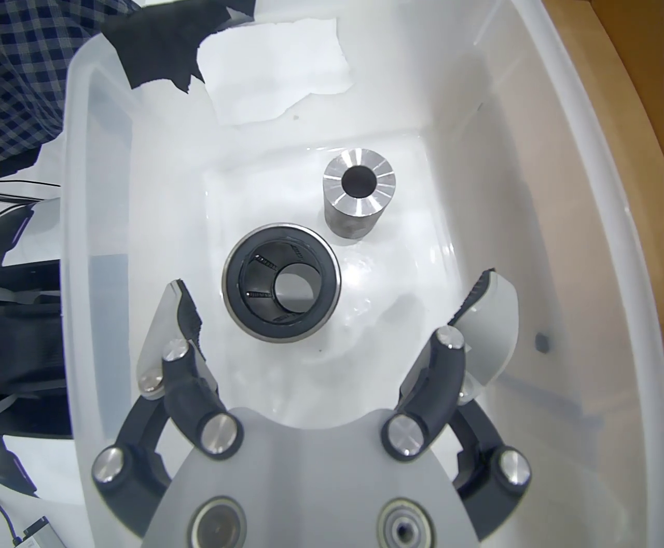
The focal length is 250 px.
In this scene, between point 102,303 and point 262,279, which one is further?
point 262,279

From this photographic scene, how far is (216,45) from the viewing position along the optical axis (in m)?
0.104

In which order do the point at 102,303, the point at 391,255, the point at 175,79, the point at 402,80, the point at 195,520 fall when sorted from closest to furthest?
the point at 195,520 < the point at 102,303 < the point at 175,79 < the point at 402,80 < the point at 391,255

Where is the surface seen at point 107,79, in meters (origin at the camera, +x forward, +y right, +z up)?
(0.102, -0.094, 0.081)

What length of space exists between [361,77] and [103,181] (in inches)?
5.31

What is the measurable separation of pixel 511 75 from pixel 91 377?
0.203m

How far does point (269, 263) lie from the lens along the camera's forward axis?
0.138 m

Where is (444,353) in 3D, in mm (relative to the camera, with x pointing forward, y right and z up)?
(77, 39, -29)

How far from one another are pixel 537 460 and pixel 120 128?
0.271m

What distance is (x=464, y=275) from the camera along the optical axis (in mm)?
164

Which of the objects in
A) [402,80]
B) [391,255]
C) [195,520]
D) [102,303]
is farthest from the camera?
[391,255]

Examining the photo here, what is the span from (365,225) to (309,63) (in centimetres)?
8.7

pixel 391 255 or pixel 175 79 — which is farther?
pixel 391 255

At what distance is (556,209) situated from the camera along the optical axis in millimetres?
93

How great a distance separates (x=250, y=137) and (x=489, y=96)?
0.141 metres

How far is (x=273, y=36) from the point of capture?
0.342 feet

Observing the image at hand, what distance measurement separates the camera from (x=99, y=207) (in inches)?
3.67

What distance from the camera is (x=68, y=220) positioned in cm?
8.2

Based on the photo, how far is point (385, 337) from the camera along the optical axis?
16.7 cm

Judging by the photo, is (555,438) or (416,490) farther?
(555,438)

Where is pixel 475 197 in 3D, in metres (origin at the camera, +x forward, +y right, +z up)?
(0.144, 0.092, 0.039)

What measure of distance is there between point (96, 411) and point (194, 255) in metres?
0.115

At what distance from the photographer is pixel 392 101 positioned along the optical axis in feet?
0.505
